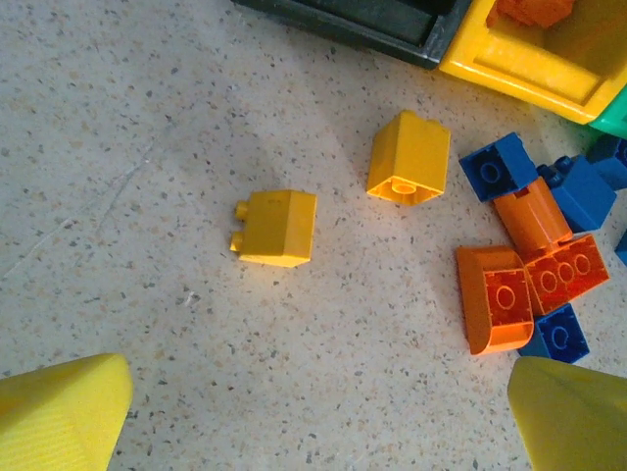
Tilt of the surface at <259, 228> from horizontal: 47°
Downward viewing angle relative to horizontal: 69°
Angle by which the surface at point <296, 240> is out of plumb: 89°
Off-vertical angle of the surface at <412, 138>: 90°
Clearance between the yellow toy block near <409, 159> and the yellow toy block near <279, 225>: 4.3 cm
